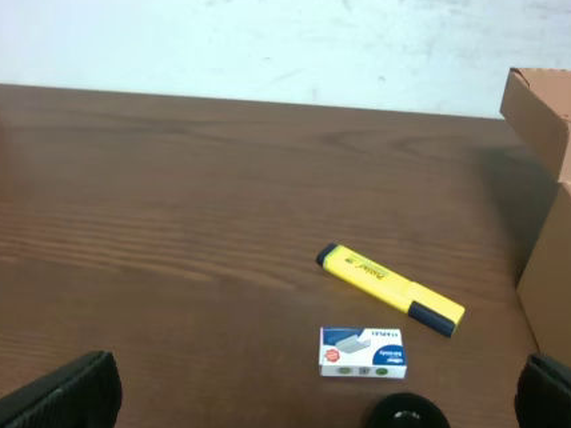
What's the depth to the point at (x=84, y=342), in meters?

0.294 m.

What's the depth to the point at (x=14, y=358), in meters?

0.286 m.

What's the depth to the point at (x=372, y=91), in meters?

0.589 m.

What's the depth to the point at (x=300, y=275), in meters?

0.341 m.

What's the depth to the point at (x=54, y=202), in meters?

0.427 m.

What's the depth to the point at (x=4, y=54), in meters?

0.648 m.

